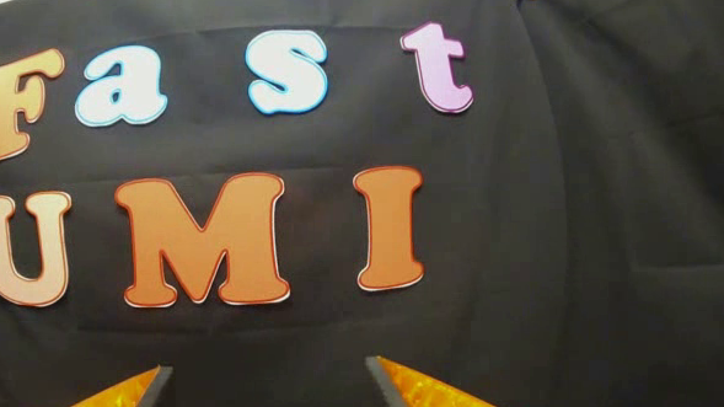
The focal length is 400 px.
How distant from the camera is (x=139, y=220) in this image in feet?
2.627

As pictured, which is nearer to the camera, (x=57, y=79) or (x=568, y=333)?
(x=57, y=79)

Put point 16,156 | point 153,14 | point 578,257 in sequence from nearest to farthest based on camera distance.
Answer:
point 16,156 → point 153,14 → point 578,257

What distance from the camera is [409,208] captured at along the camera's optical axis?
983 millimetres

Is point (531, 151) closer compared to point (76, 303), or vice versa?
point (76, 303)

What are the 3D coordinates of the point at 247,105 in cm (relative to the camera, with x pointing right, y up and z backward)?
(-26.8, 27.4, -90.1)

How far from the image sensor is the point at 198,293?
82.9 cm

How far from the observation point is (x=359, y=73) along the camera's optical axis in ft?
3.227

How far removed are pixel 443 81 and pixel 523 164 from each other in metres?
0.350

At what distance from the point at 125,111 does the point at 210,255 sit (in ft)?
1.517

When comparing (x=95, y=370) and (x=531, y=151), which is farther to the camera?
(x=531, y=151)

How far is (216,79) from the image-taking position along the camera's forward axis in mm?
888

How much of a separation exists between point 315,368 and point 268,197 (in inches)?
19.57

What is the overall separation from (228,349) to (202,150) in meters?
0.551

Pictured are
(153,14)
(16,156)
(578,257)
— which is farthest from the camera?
(578,257)

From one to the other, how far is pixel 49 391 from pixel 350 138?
3.754ft

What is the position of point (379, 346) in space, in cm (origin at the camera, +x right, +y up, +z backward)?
(5.9, -41.0, -94.7)

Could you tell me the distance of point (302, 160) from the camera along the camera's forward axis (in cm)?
92.1

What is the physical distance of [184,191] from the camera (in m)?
0.839

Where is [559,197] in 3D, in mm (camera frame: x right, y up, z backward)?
(622, 19, -1114)

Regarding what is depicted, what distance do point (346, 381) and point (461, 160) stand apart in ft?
2.354

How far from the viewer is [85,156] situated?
781 mm

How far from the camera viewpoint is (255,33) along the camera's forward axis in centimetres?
92.6
